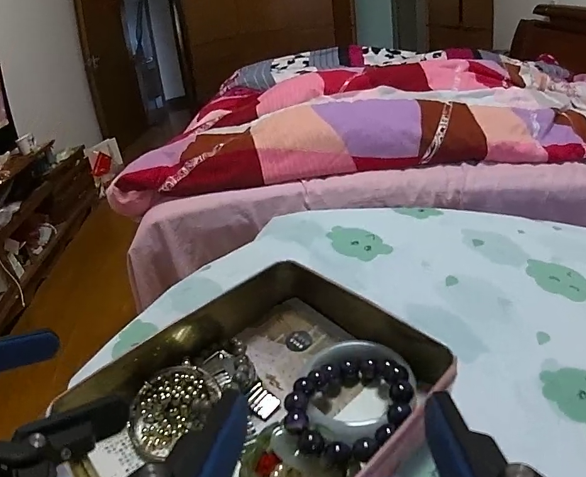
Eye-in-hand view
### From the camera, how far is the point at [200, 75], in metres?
Its depth is about 3.055m.

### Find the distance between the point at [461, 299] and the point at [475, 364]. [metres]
Estimated: 0.064m.

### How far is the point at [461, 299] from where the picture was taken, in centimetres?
28.0cm or so.

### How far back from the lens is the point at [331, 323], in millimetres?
That's 273mm.

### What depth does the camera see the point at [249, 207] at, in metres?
Around 0.841m.

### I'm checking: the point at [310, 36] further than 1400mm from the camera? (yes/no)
yes

